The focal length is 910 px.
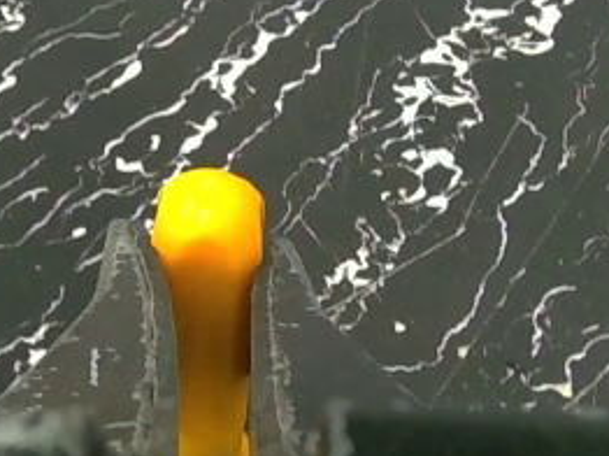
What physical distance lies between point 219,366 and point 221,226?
0.99 inches

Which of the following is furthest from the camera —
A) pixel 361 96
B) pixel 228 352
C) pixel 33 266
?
pixel 361 96

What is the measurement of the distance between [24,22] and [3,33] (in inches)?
0.66

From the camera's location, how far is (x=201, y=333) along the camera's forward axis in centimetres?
12.9

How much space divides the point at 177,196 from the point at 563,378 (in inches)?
10.64

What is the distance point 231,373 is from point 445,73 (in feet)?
1.25

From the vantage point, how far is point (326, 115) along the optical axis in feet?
1.55

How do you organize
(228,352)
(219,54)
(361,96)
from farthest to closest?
(219,54) > (361,96) > (228,352)

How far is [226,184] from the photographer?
0.402 ft

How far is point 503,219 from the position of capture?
416 mm

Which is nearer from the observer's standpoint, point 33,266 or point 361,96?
point 33,266

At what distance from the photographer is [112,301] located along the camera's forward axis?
11.0 cm

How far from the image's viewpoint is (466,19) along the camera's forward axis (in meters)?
0.52

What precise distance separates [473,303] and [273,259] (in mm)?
271

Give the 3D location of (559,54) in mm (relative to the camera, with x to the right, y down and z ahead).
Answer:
(137, -94, 498)

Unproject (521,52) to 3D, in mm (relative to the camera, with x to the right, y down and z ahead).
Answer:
(118, -97, 501)

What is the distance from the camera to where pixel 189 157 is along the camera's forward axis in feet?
1.49

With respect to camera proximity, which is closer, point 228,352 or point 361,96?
point 228,352

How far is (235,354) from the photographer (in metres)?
0.13

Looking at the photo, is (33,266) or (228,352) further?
(33,266)

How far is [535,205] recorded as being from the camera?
0.42m

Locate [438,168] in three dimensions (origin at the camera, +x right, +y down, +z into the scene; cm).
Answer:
(6.3, -2.9, 44.1)

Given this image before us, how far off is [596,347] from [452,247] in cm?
7.3
